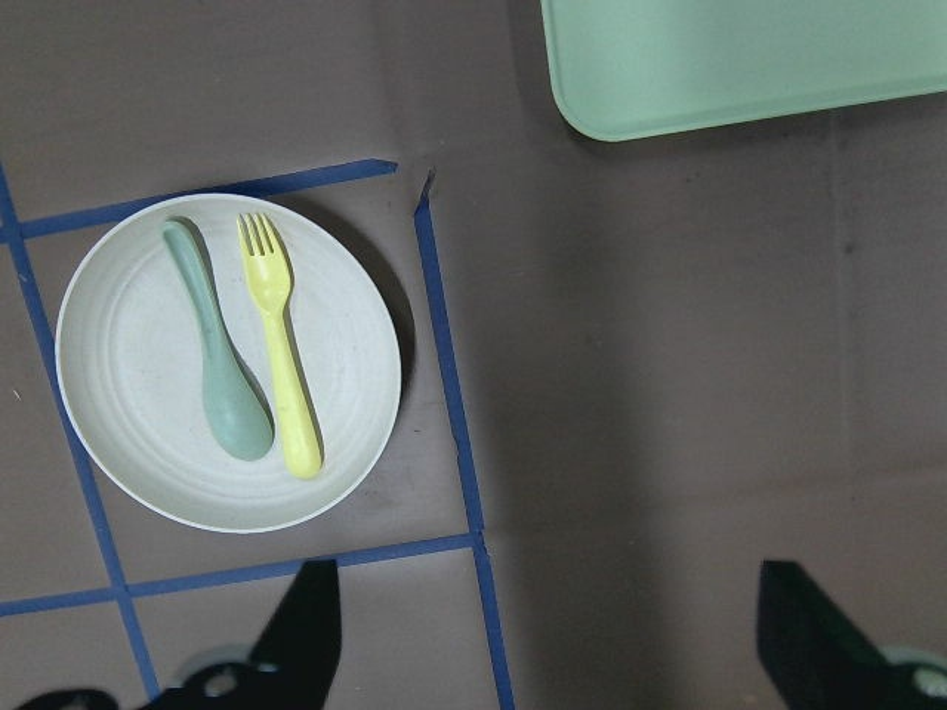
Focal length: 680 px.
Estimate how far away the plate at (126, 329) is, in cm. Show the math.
Physical size ≈ 20.5 cm
Edge pixels: (102, 238), (353, 489)
Size in the image = √((353 - 102)² + (489 - 238)²) = 355 px
Distance from the camera = focal length × physical size / size in the image = 680 × 20.5 / 355 = 39.3 cm
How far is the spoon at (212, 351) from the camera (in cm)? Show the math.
Physical size ≈ 15.4 cm
Edge pixels: (163, 224), (255, 460)
Size in the image = √((255 - 163)² + (460 - 224)²) = 253 px
Distance from the camera = focal length × physical size / size in the image = 680 × 15.4 / 253 = 41.4 cm
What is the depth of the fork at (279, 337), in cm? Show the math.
Physical size ≈ 16.3 cm
Edge pixels: (255, 214), (307, 476)
Size in the image = √((307 - 255)² + (476 - 214)²) = 267 px
Distance from the camera = focal length × physical size / size in the image = 680 × 16.3 / 267 = 41.5 cm
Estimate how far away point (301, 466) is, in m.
0.428
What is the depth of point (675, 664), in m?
0.467
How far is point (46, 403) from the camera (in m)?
0.437
